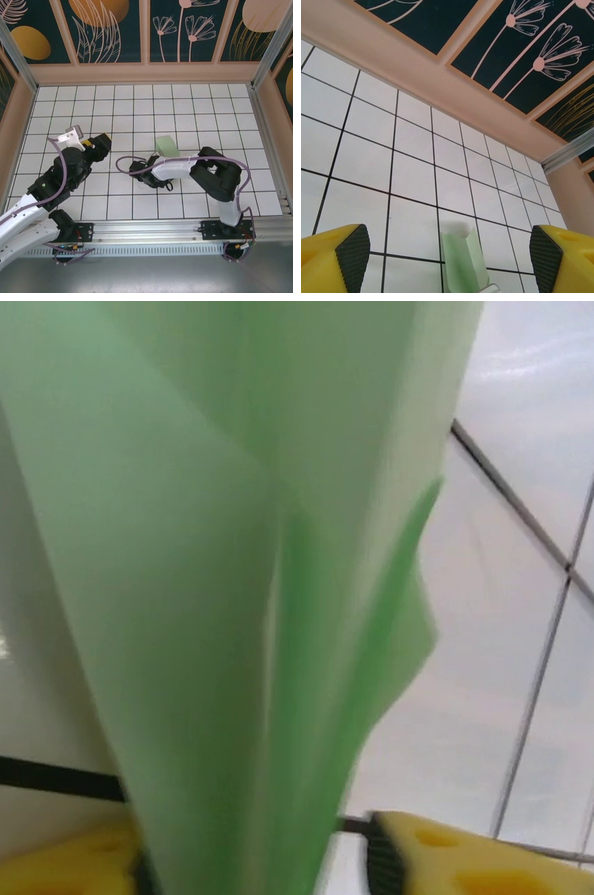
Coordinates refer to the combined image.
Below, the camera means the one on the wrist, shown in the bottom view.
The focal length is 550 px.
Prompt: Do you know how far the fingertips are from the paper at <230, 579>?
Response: Close to 1.8 in.

